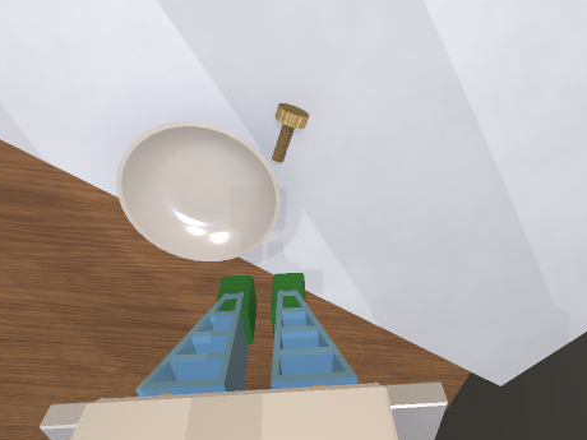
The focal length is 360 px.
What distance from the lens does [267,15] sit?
0.20 m

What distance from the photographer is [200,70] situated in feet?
0.70

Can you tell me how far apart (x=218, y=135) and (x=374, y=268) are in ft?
0.53

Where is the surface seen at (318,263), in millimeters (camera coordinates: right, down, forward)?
(20, 34, 291)

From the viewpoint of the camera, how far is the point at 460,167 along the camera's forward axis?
0.25 metres

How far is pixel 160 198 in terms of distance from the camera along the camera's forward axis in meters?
0.25

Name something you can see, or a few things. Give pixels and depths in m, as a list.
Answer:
- bowl [198,191]: 0.251 m
- bolt [290,121]: 0.210 m

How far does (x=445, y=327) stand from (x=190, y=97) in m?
0.29

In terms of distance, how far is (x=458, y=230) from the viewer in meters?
0.27

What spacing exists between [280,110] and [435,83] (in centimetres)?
9.6

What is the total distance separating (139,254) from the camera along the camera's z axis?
285 mm

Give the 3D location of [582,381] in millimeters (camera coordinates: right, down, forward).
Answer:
(449, 251, 540)

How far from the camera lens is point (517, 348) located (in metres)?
0.35

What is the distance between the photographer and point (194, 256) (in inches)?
10.20
